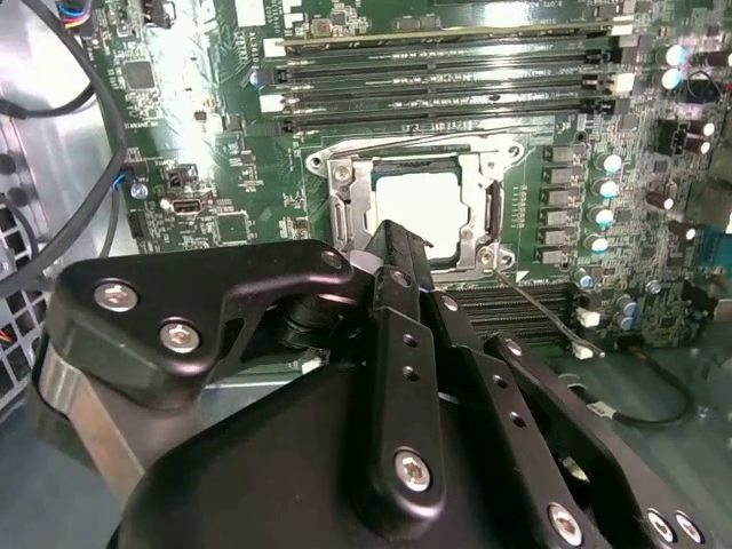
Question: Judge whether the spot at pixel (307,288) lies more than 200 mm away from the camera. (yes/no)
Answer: No

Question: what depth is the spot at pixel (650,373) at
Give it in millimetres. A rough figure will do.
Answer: I'd say 247 mm.

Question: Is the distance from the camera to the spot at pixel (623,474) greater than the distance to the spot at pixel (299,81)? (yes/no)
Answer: No

